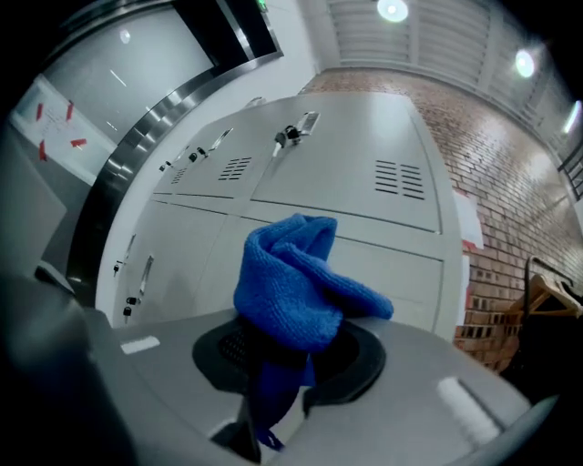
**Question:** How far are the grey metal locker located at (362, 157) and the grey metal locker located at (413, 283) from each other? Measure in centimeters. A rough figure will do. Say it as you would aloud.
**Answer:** Eighteen centimetres

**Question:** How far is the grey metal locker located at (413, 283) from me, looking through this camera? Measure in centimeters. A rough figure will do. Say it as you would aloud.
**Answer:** Ten centimetres

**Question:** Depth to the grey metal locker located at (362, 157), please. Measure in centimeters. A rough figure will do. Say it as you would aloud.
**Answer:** Eighteen centimetres

